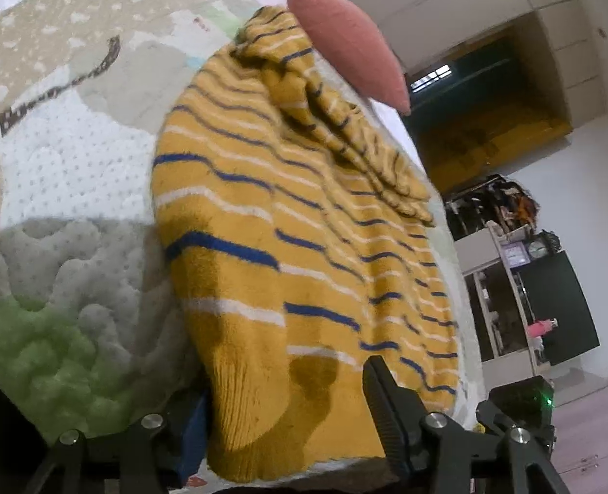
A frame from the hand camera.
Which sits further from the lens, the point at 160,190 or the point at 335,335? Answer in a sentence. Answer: The point at 335,335 is deeper.
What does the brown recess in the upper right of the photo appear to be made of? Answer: It appears to be made of wood.
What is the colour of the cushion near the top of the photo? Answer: The cushion is a pinkish red.
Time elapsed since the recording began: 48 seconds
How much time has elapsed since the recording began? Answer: 48 seconds
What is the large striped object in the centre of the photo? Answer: A knitted sweater
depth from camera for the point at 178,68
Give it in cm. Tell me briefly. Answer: Approximately 17 cm.
